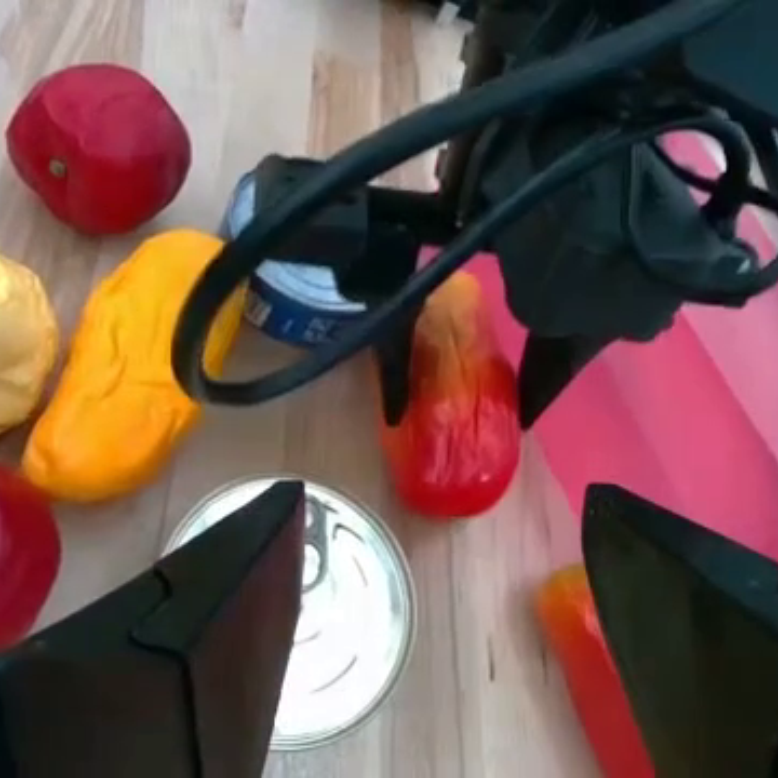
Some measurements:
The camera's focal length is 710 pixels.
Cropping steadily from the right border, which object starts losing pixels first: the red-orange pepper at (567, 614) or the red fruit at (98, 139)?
The red-orange pepper
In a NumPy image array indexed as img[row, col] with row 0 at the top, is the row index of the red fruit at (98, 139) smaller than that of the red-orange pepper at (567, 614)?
Yes
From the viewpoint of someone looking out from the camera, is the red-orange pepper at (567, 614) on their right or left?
Right
